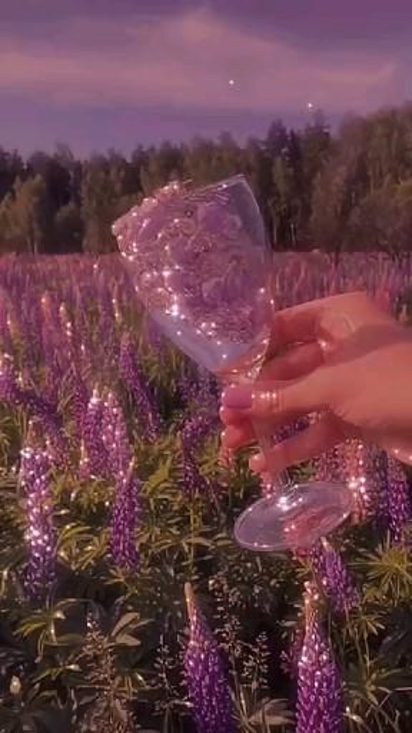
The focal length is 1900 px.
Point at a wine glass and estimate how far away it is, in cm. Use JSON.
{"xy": [222, 325], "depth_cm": 92.4}
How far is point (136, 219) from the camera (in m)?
0.918
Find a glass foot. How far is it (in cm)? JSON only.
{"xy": [293, 517], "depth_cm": 103.8}
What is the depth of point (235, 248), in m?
0.921
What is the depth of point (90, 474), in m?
1.393
